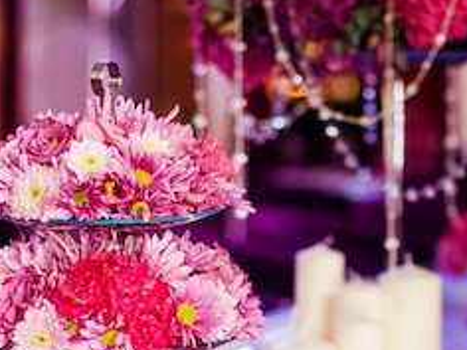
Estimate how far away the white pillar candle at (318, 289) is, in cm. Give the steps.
Edges: (325, 238), (321, 339)
Physical size ≈ 16.5 cm
Size in the image = √((325 − 321)² + (339 − 238)²) = 101 px
Focal length ≈ 1750 px
Distance from the camera = focal length × physical size / size in the image = 1750 × 16.5 / 101 = 285.9 cm
